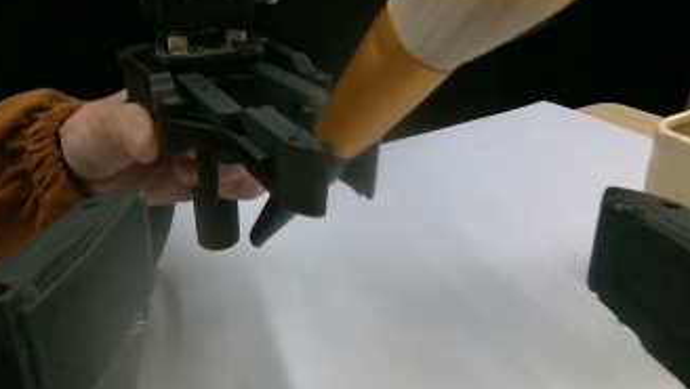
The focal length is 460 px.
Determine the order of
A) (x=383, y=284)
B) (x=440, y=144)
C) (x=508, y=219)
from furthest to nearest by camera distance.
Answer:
(x=440, y=144), (x=508, y=219), (x=383, y=284)

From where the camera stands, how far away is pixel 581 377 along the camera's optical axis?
250mm

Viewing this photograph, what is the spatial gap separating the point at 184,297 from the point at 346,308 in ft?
0.428

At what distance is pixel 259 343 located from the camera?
0.302 metres

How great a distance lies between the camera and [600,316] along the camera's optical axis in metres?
0.284

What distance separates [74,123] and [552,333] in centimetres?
29.3

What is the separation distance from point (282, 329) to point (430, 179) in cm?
22.5

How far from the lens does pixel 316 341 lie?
29.7cm

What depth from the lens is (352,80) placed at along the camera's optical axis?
112 mm

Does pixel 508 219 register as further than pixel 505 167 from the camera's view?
No

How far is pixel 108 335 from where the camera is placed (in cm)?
6.9

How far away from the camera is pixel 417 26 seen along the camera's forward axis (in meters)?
0.089

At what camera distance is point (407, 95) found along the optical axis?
10.5 cm

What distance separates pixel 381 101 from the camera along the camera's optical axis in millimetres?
108

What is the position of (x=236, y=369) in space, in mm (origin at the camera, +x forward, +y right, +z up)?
(286, -67, -108)

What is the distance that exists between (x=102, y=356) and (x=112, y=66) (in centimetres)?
109.2

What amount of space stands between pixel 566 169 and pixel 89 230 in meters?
0.454

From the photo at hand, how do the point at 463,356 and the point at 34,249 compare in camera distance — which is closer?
the point at 34,249

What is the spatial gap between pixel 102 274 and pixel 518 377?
9.63 inches

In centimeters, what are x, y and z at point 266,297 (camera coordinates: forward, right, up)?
(34.1, -5.9, -7.6)

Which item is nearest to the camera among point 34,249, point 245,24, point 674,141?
point 34,249

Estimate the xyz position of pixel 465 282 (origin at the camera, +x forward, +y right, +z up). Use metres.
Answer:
(0.326, 0.084, -0.061)

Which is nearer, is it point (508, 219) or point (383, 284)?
point (383, 284)
